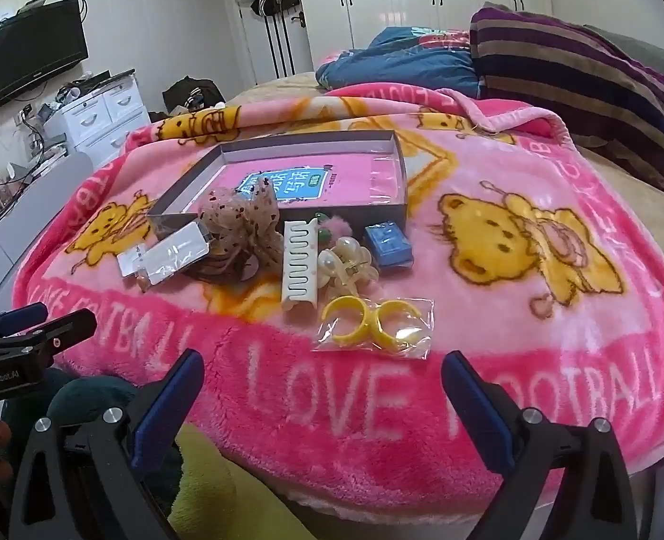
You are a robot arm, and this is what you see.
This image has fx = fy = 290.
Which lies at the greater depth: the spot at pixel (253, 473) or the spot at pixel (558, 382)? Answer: The spot at pixel (253, 473)
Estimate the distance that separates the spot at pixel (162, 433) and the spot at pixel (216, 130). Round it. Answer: 0.64m
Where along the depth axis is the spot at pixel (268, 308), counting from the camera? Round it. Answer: 0.23m
